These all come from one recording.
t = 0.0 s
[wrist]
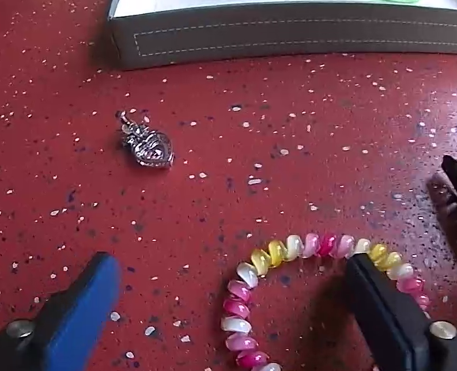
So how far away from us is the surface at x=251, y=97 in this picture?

approx. 0.178m

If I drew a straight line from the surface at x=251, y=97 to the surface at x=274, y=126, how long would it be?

approx. 0.023m

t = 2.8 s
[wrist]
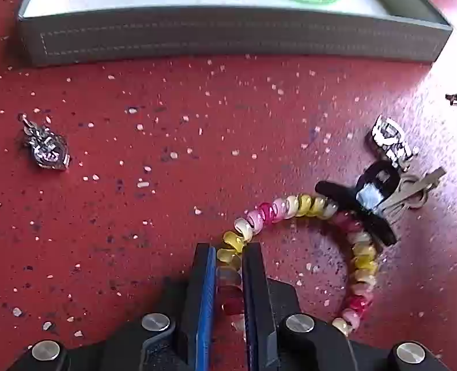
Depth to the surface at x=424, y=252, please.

approx. 0.151m

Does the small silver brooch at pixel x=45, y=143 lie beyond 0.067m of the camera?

yes

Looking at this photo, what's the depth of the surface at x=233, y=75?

approx. 0.196m

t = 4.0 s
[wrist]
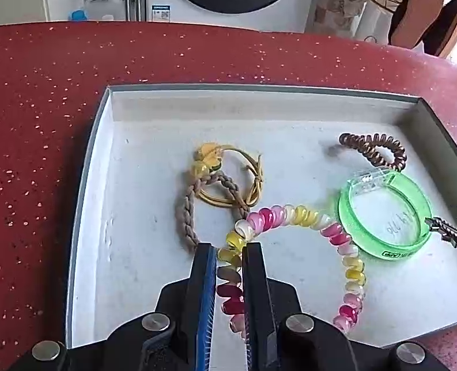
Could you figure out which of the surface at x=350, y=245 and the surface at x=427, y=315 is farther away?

the surface at x=427, y=315

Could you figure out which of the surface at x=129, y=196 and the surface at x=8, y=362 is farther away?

the surface at x=129, y=196

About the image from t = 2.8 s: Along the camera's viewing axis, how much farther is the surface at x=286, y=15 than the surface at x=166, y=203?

approx. 0.033m

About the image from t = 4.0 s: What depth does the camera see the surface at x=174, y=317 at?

approx. 0.086m

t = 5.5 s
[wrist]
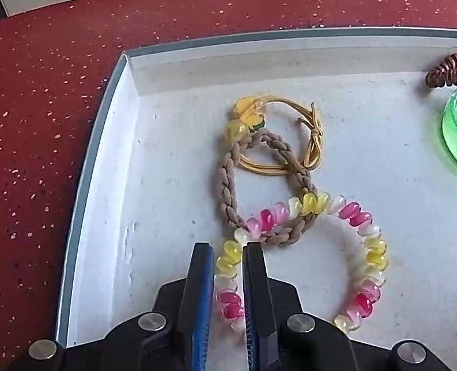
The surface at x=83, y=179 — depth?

approx. 0.145m

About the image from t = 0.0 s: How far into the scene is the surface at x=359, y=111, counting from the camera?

approx. 0.168m

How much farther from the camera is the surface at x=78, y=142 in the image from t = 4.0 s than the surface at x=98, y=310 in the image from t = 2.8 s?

0.145m

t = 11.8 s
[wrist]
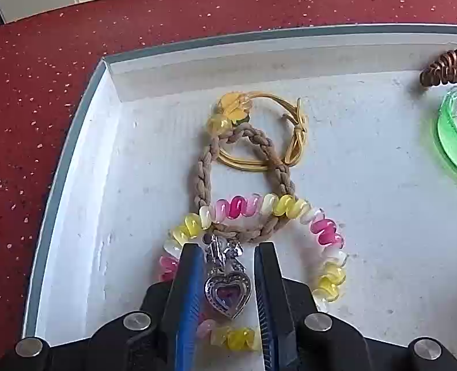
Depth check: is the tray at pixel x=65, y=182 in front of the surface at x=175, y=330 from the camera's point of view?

no

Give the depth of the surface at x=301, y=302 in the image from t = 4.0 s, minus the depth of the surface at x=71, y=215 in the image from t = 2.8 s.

0.059m

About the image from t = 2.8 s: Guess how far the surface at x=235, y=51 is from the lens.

approx. 0.202m

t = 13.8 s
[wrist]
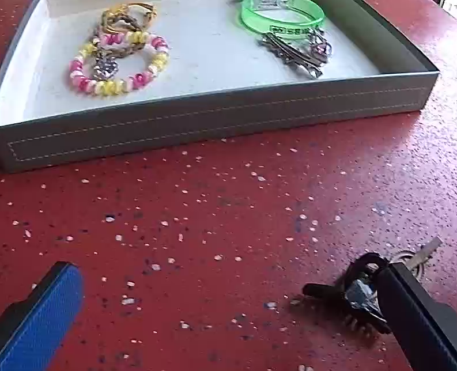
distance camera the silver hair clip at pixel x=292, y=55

approx. 0.247m

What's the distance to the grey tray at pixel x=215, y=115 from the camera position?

approx. 0.187m

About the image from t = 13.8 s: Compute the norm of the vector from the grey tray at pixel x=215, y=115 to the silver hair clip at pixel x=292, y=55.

approx. 0.099m

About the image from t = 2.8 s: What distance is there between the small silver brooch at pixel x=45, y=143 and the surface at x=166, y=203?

approx. 0.065m

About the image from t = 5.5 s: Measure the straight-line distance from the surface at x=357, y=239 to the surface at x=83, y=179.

approx. 0.122m

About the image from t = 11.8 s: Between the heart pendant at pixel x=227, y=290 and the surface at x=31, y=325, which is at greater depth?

the heart pendant at pixel x=227, y=290

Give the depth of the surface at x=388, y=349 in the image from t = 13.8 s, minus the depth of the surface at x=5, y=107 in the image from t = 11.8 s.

-0.108m

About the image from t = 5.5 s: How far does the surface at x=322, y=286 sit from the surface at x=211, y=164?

approx. 0.084m

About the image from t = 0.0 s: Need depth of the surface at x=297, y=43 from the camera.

approx. 0.186m

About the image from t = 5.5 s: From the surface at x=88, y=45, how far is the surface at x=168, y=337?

approx. 0.282m

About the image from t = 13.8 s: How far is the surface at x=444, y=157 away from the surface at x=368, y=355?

approx. 0.146m

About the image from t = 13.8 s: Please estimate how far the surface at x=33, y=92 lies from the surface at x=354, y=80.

approx. 0.216m

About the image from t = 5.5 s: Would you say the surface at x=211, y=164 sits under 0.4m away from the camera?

yes

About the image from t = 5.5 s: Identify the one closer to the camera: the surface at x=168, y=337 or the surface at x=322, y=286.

the surface at x=168, y=337

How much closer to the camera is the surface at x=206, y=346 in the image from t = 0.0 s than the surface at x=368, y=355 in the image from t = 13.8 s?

0.021m

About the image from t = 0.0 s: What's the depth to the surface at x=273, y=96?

approx. 0.176m

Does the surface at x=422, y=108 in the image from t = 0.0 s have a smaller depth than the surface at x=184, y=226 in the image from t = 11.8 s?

no

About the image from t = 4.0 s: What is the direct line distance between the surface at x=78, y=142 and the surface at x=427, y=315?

approx. 0.287m

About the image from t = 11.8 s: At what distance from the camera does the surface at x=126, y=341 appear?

approx. 0.071m

